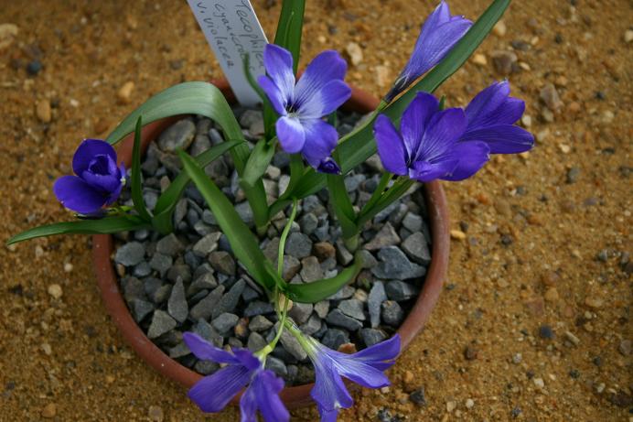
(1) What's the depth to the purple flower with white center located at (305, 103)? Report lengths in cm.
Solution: 42.3 centimeters.
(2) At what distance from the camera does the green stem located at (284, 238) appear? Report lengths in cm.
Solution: 46.0 centimeters.
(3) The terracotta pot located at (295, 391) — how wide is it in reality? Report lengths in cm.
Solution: 15.8 centimeters.
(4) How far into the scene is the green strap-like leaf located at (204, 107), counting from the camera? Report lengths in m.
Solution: 0.468 meters.
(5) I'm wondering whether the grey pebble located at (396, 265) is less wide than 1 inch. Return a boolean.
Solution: True
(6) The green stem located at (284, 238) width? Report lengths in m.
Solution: 0.002 meters.
